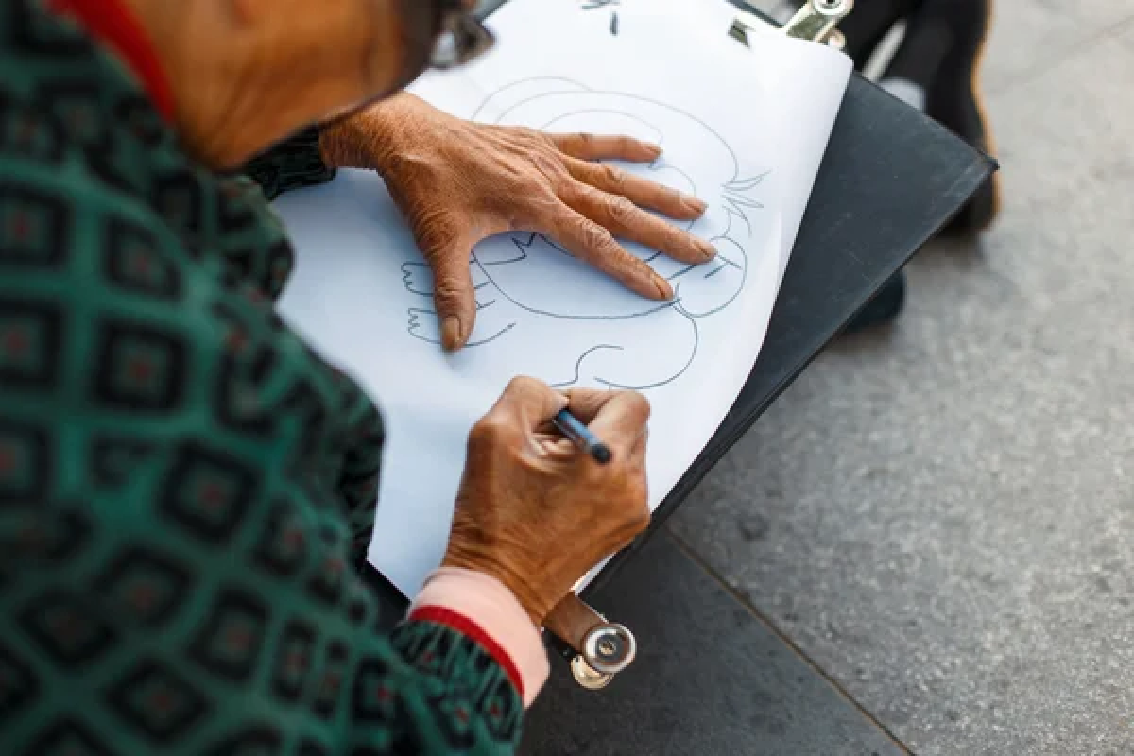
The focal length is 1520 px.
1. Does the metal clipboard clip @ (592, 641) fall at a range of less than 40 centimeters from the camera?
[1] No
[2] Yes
1
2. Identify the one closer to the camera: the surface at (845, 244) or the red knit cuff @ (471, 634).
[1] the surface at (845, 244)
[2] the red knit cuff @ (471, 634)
2
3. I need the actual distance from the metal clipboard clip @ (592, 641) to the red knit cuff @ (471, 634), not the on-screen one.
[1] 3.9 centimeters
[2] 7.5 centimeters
2
